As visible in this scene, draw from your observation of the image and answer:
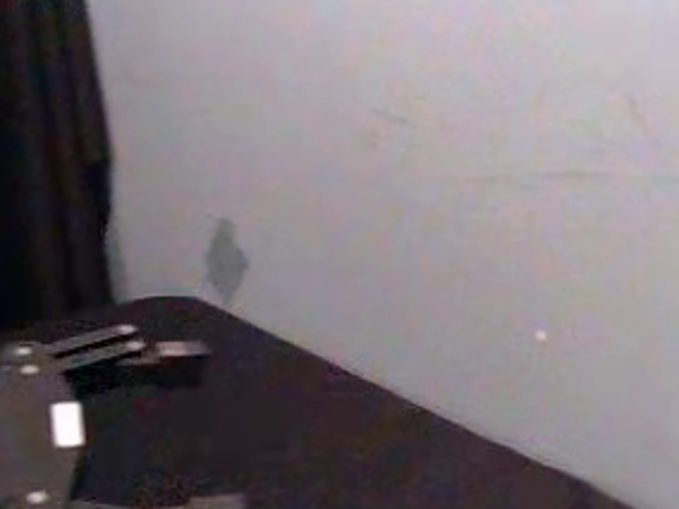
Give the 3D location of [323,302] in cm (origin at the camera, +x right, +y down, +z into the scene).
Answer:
(-1.2, 3.5, 68.4)

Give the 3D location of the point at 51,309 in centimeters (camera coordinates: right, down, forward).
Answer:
(-28.9, 5.5, 92.7)

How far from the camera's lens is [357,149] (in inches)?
24.37

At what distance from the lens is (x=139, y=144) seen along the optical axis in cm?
86.2

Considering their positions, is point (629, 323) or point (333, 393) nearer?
point (629, 323)

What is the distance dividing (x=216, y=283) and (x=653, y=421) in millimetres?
425

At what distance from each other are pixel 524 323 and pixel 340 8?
0.23m

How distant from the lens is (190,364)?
0.36 metres

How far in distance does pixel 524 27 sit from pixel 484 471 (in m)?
0.24

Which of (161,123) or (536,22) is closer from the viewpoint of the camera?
(536,22)

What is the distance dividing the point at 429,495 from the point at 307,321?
0.756 ft

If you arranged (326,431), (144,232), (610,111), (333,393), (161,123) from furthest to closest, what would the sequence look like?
1. (144,232)
2. (161,123)
3. (333,393)
4. (326,431)
5. (610,111)

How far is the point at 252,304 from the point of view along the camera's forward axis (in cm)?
76.6

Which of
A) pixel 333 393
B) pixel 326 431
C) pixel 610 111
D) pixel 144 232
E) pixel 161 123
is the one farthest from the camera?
pixel 144 232

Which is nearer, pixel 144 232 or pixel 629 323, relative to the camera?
pixel 629 323

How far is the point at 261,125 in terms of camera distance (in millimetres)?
700

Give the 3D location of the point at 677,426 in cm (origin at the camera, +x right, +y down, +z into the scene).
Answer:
(16.6, 8.5, 46.7)

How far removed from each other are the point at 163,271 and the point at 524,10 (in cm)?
48.6

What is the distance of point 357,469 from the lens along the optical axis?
0.54 m

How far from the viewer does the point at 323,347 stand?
27.37 inches

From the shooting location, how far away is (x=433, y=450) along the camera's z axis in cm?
55.4

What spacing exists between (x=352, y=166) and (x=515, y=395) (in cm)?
18.5

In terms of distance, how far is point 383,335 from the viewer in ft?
2.09
